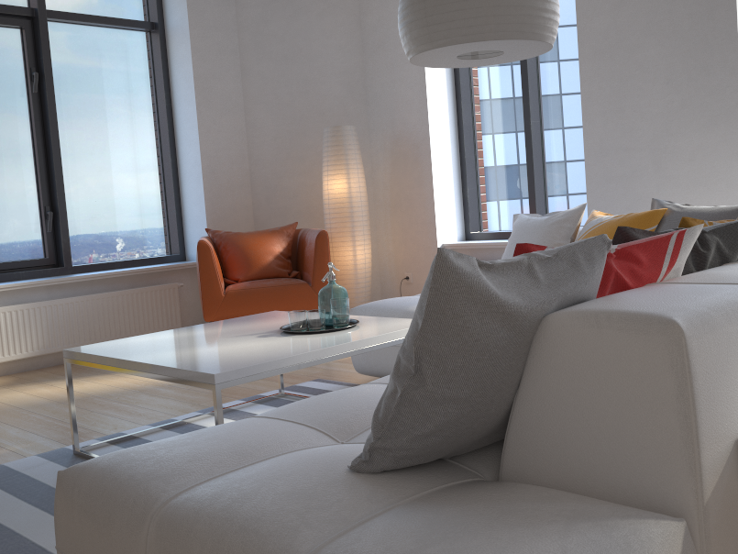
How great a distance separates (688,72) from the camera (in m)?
4.67

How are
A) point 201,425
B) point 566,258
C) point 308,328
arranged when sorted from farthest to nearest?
point 201,425
point 308,328
point 566,258

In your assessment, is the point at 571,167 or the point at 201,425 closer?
the point at 201,425

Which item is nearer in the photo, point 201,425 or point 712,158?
point 201,425

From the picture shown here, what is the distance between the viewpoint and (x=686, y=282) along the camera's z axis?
1687 millimetres

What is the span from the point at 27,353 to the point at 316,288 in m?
1.96

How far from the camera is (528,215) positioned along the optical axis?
14.7 feet

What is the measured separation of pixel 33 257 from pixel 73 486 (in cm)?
452

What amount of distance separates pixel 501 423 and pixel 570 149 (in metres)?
4.56

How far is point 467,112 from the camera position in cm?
634

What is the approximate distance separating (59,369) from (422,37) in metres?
3.78

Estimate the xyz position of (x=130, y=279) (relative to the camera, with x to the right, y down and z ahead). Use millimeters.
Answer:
(-1765, 16, 6053)

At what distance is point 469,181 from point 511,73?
0.87 meters

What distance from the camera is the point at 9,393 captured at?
4.79 meters

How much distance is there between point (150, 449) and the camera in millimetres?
1795

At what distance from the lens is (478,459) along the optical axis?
1636 mm

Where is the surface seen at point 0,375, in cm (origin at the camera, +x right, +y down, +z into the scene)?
(-242, 65, 540)

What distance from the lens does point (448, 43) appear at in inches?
110

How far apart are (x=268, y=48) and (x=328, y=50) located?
49cm

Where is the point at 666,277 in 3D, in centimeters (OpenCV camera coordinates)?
(68, 0, 183)

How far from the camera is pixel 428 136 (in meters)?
6.13

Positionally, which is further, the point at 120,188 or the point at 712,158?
the point at 120,188

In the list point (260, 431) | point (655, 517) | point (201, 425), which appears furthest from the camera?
point (201, 425)
